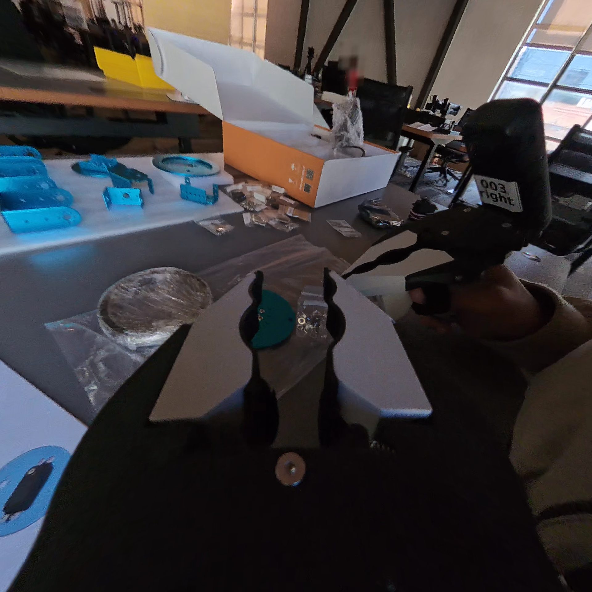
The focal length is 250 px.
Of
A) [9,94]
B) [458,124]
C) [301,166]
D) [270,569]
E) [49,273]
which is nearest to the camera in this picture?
[270,569]

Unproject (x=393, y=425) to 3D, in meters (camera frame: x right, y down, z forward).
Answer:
(0.024, 0.032, 0.062)

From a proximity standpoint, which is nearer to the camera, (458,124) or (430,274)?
(430,274)

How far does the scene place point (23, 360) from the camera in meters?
0.186

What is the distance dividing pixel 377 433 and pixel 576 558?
0.179 m

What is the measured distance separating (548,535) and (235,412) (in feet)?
0.704

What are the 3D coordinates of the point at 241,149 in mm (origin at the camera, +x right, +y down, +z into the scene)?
(-119, -320, 544)

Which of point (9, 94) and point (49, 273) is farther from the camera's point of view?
point (9, 94)

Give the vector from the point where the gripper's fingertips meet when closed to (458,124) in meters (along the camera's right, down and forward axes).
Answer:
(2.279, -2.385, 3.321)

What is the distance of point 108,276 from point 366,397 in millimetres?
296

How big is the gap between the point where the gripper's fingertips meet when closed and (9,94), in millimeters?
1207

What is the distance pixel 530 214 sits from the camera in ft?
0.633

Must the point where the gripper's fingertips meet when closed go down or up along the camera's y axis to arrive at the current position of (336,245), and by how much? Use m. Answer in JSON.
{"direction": "up", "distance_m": 0.067}

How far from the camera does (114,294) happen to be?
0.761 feet

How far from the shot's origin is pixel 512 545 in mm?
43

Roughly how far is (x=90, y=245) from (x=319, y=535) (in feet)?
1.203

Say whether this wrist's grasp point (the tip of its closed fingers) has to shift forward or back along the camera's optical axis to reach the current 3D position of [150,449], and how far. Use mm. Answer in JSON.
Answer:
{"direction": "back", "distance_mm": 97}

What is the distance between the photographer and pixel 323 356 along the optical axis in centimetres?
23.5

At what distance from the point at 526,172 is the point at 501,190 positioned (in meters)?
0.021

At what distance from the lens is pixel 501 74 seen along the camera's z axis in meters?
4.431

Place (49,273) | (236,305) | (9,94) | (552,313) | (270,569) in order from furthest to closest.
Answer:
(9,94)
(49,273)
(552,313)
(236,305)
(270,569)

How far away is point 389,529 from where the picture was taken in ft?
0.138

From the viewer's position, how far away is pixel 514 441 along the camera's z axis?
206 millimetres

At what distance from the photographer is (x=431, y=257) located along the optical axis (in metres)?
0.200

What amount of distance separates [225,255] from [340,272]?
0.511ft

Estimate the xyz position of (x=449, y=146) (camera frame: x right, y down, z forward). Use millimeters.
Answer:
(2164, -2107, 3503)

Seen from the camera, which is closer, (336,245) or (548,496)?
(548,496)
